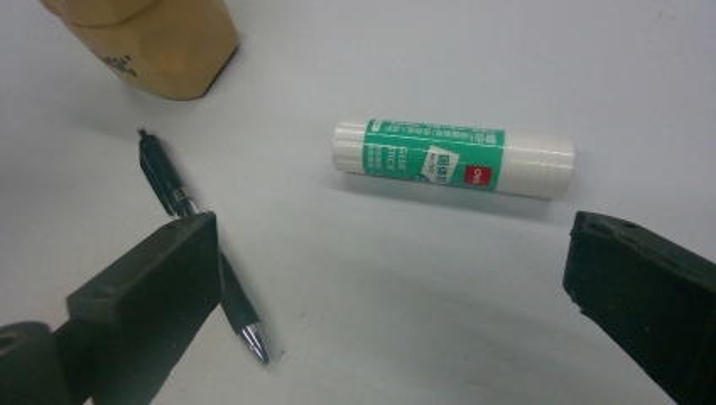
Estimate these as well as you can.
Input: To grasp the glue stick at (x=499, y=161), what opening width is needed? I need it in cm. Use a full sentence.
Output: In reality, the glue stick at (x=499, y=161) is 2.3 cm wide.
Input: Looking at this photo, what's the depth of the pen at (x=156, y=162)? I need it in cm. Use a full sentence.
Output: Along the camera's viewing axis, the pen at (x=156, y=162) is 19.2 cm out.
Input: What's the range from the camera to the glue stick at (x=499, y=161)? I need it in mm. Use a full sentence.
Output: The glue stick at (x=499, y=161) is at a depth of 140 mm.
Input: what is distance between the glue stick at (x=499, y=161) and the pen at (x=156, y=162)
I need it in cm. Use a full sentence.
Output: Measured point to point, the glue stick at (x=499, y=161) and the pen at (x=156, y=162) are 16.8 cm apart.
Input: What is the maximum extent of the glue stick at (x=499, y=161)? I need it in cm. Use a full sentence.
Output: End to end, the glue stick at (x=499, y=161) spans about 9.3 cm.
